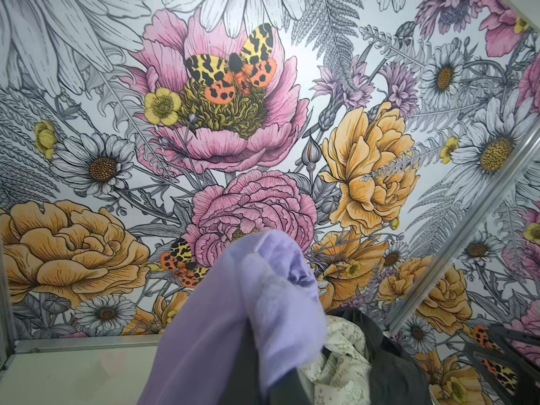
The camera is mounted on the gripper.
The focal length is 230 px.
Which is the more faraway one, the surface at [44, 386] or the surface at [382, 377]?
The surface at [382, 377].
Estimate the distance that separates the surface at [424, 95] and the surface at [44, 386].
99.9 centimetres.
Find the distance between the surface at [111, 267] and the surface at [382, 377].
70.2 centimetres.
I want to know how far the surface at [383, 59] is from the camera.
46.0 centimetres.
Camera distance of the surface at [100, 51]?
32.6 centimetres.
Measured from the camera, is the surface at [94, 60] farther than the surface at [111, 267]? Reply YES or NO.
NO.
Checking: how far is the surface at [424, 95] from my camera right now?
52.6 centimetres.
